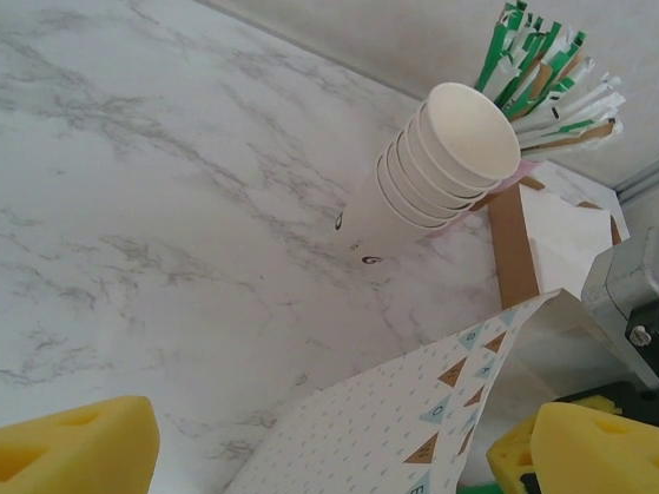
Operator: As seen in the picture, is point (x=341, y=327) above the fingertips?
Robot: yes
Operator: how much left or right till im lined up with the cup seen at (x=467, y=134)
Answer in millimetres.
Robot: right: 92
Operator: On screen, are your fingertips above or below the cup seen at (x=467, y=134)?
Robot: below
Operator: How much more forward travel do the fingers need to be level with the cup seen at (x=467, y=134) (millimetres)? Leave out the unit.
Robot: 304
